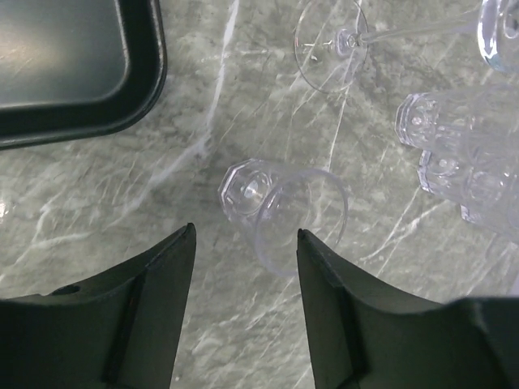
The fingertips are 80 millimeters off the work surface.
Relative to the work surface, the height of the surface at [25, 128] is 18 millimeters.
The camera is 201 millimeters above the work surface.
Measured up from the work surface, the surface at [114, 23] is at 0 millimeters.
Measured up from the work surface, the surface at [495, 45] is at 118 millimeters.
